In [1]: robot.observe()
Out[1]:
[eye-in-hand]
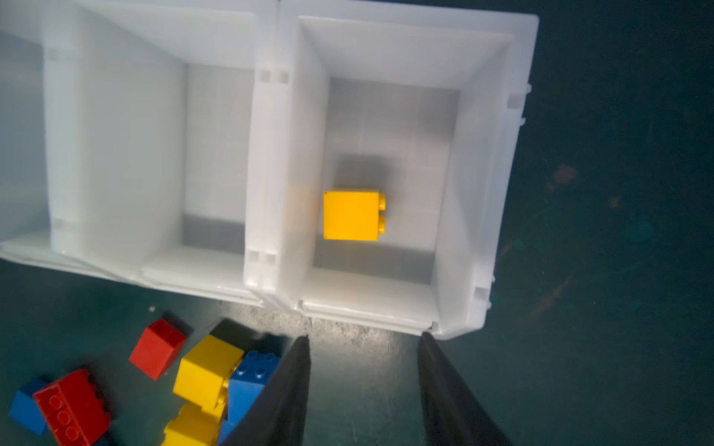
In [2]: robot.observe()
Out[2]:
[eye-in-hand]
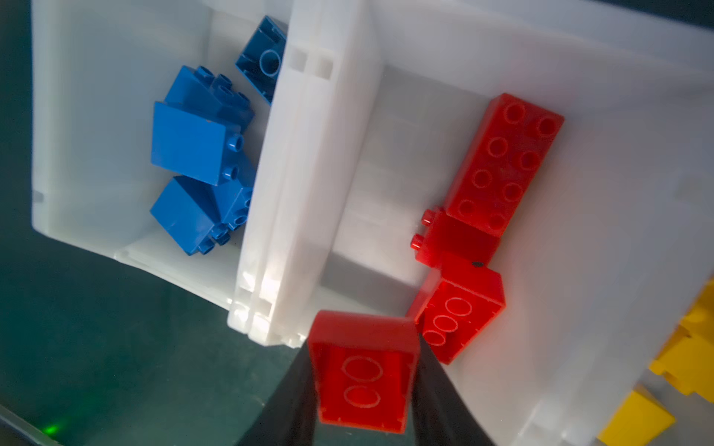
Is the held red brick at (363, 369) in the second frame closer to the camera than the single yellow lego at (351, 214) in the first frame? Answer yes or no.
yes
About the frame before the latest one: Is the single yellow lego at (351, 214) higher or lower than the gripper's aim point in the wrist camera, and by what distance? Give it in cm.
0.6 cm up
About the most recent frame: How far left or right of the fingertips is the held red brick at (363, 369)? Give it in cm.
0.3 cm right
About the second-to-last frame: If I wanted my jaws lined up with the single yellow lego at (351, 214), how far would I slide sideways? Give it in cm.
0.2 cm left
